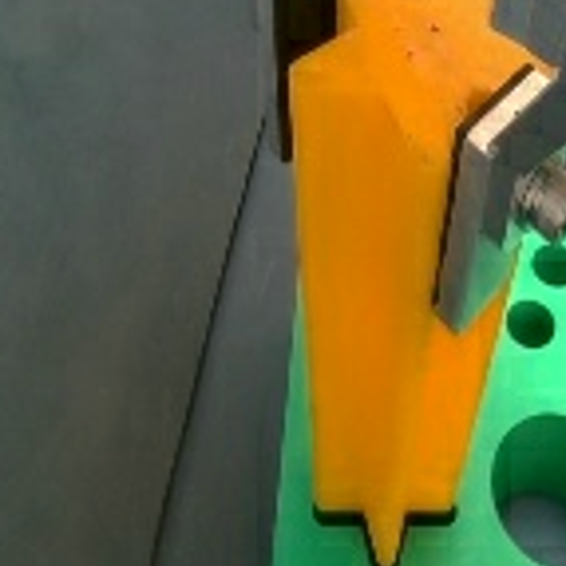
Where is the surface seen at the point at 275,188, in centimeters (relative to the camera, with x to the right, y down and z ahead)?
(-0.4, -4.8, 42.6)

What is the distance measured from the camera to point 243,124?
0.441 metres

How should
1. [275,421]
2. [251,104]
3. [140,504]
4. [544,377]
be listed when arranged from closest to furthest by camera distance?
[544,377] < [140,504] < [275,421] < [251,104]

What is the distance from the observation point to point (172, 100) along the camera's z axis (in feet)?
1.317

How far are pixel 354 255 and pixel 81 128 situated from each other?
24.0 cm

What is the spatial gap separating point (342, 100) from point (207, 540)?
21.2 centimetres

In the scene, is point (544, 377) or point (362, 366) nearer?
point (362, 366)

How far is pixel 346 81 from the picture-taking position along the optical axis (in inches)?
5.17

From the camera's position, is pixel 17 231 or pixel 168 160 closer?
pixel 17 231

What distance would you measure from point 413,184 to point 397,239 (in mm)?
15

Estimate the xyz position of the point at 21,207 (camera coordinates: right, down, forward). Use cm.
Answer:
(-12.4, -2.7, 31.0)

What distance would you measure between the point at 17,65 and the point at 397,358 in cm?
25.9

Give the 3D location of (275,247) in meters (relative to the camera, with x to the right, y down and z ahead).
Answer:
(-0.004, -0.017, 0.397)

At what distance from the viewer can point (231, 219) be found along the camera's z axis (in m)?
0.402

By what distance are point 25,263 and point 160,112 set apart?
4.85 inches

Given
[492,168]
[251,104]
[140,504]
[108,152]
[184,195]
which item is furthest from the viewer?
[251,104]

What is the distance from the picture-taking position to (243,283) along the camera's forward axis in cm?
38.5

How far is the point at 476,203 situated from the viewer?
12.0cm

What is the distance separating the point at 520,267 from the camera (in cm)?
29.2

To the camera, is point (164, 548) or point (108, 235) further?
point (108, 235)

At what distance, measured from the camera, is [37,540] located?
264mm

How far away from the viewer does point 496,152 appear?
114mm

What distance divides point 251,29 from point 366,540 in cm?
33.5
